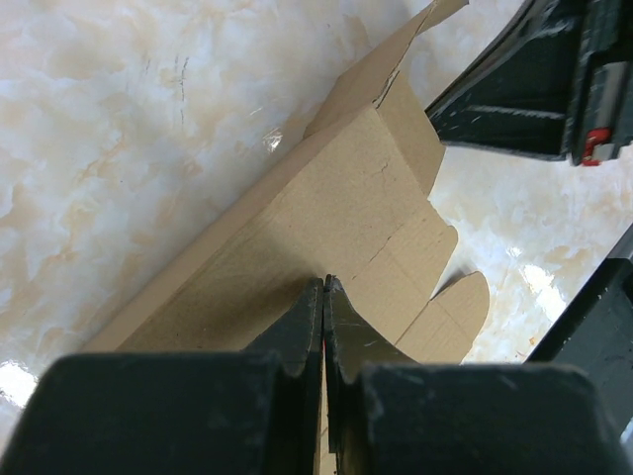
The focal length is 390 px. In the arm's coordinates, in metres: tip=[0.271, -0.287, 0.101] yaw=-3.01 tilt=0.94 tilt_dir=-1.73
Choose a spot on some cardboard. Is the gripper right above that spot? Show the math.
Cardboard: pixel (341, 208)
Going straight down, the gripper lands at: (272, 272)
Offset right in the image ≈ 0.007 m
Offset up in the image ≈ 0.031 m
Image right, in the arm's axes = (cos(yaw), sin(yaw)) = (cos(-3.01), sin(-3.01)) = (-0.991, -0.131)
Image up, in the arm's axes = (-sin(yaw), cos(yaw)) = (0.131, -0.991)
Move = offset right · image right + offset up · image up = 0.007 · (-0.991, -0.131) + 0.031 · (0.131, -0.991) = (-0.003, -0.032) m
New position = tip + move = (0.271, -0.287) + (-0.003, -0.032) = (0.268, -0.319) m
Length of the move = √((-0.003)² + (-0.032)²) = 0.032 m
Lined up (within 0.02 m)? 0.032 ≥ 0.02, so no
